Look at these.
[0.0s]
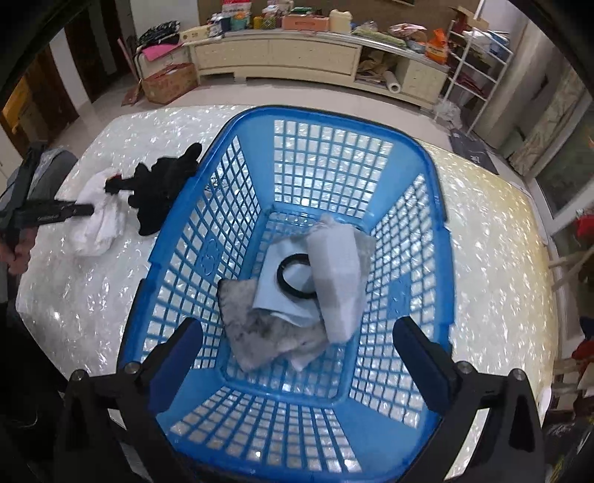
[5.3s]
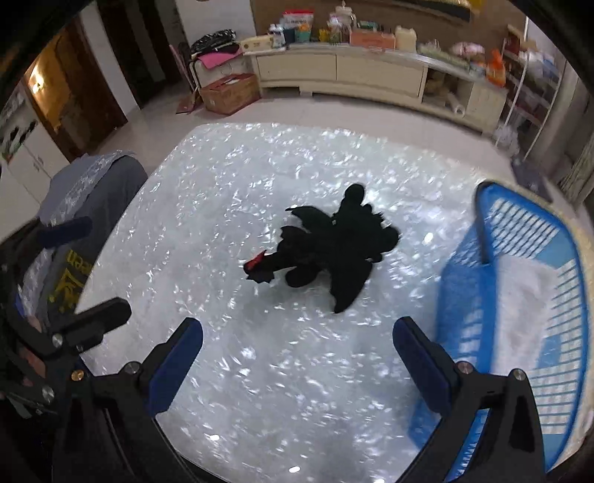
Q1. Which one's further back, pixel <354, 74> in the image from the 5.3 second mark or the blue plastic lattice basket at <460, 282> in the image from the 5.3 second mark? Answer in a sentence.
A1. Pixel <354, 74> in the image from the 5.3 second mark is farther.

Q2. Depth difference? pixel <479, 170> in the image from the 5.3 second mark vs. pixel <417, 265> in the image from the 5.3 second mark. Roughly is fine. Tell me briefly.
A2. 67 mm behind.

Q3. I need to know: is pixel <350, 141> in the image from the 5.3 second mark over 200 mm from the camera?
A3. yes

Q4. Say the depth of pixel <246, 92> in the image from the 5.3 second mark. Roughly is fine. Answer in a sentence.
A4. Pixel <246, 92> in the image from the 5.3 second mark sits about 1276 mm away.

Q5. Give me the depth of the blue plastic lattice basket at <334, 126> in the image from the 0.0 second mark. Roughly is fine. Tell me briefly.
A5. About 180 mm.

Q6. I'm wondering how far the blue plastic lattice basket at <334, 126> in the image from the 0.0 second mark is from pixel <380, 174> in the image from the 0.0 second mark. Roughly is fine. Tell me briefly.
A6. Approximately 68 mm.

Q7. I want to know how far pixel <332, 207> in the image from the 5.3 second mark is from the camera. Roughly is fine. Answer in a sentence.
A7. That's 300 mm.

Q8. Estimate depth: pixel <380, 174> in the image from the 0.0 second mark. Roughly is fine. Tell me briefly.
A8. Roughly 209 mm.

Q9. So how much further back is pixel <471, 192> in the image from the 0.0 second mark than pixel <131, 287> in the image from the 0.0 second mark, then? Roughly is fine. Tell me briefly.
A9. by 93 mm

